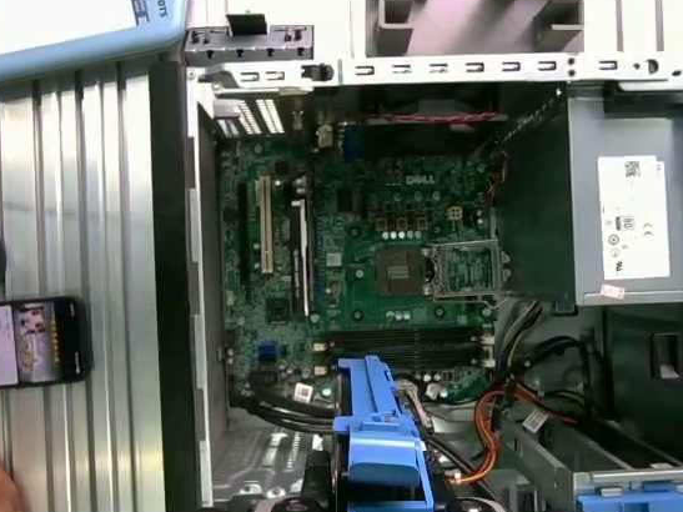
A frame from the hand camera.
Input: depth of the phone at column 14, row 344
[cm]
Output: The camera is 44.6 cm from the phone at column 14, row 344.
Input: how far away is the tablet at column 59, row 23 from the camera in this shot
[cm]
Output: It's roughly 44.2 cm from the lens.
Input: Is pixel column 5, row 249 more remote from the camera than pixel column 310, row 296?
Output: Yes
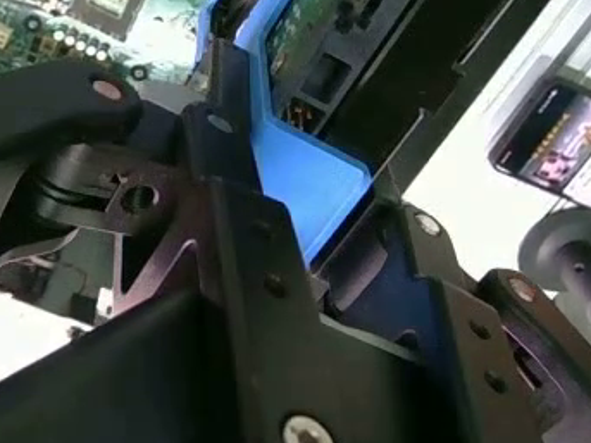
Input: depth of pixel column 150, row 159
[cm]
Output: The camera is 10.4 cm from pixel column 150, row 159.
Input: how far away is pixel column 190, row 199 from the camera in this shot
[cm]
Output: It's roughly 9.8 cm from the lens.
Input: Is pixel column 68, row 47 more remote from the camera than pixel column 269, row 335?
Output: Yes
